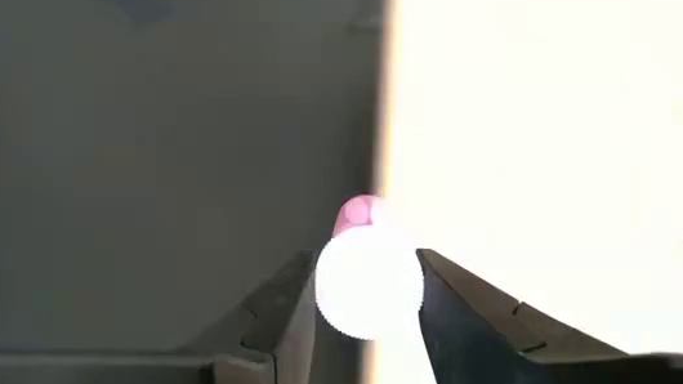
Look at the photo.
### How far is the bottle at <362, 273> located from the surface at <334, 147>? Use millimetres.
289 millimetres

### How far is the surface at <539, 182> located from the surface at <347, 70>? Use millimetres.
221 millimetres

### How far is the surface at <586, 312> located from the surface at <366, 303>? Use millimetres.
186 millimetres

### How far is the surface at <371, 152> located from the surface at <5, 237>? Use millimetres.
319 millimetres

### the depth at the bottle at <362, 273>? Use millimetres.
101 millimetres

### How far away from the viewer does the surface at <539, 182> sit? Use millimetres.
241 millimetres

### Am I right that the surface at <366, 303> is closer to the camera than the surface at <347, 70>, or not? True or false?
true

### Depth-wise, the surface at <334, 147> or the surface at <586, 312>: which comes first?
the surface at <586, 312>

